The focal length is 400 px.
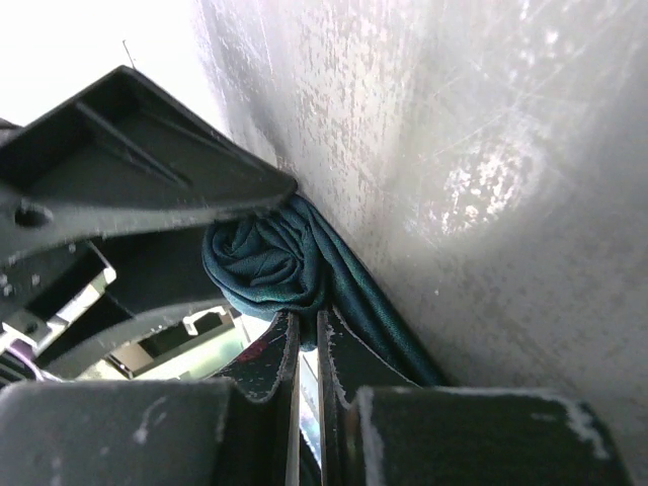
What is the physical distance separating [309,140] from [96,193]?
0.231 feet

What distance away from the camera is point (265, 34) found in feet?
0.354

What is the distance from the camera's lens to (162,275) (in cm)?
18.3

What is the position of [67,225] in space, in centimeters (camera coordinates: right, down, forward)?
(-8.1, -0.7, 12.4)

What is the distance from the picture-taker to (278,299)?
122 mm

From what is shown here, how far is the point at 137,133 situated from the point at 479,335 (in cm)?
13.0

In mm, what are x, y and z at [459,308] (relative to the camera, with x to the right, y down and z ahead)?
(27, 13, 80)

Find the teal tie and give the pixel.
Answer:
(265, 261)

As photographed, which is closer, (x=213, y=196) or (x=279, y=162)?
(x=213, y=196)

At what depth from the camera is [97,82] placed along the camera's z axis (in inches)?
5.45

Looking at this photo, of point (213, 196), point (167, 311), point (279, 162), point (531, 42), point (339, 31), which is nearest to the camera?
point (531, 42)

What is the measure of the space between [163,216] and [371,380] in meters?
0.085

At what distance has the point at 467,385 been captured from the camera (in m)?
0.091

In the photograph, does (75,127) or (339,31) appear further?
(75,127)

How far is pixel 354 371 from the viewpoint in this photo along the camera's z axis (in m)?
0.079

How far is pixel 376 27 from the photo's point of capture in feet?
0.212

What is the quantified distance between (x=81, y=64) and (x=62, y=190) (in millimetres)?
707

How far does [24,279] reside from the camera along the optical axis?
0.508 ft
